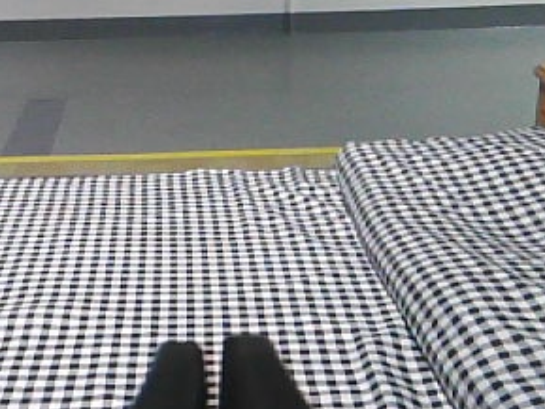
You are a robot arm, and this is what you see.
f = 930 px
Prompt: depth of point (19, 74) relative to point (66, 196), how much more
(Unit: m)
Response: Approximately 2.63 m.

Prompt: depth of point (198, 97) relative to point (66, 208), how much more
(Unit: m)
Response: Approximately 2.34 m.

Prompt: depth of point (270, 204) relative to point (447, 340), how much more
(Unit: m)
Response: Approximately 0.44 m.

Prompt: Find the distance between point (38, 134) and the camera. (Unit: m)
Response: Approximately 3.28 m.

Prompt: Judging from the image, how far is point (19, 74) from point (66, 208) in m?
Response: Approximately 2.85 m.

